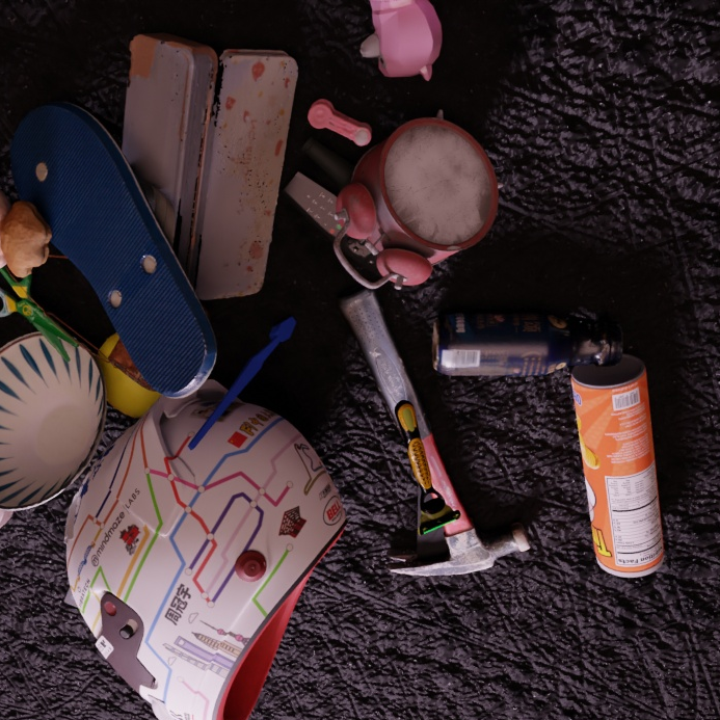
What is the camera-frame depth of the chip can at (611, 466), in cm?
88.8
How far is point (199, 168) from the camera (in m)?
0.774
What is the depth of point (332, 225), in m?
0.834
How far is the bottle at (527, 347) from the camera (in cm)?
84.6
